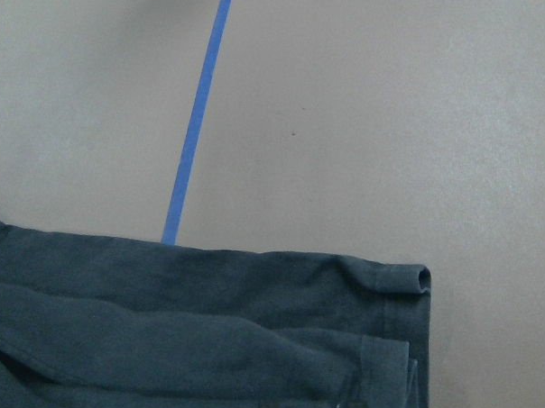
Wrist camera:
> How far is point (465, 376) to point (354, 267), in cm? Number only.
7.6
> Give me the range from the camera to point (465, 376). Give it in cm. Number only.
20.8
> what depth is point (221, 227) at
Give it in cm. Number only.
26.7
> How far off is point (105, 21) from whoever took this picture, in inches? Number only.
14.5
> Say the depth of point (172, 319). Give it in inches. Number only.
9.1
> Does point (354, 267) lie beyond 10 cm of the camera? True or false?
true
